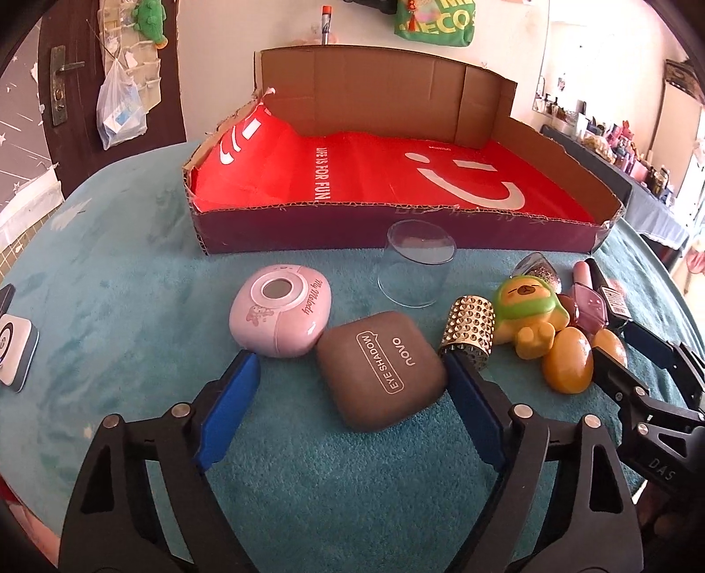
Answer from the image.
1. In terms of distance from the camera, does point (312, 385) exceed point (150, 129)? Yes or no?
no
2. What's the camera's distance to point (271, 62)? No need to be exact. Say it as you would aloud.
twenty-six centimetres
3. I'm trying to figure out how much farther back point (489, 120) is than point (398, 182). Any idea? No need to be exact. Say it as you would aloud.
nine centimetres
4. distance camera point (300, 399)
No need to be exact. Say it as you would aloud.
eleven centimetres
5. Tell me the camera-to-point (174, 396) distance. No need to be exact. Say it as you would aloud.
ten centimetres
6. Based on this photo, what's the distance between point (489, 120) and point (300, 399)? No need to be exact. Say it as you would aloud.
forty-five centimetres
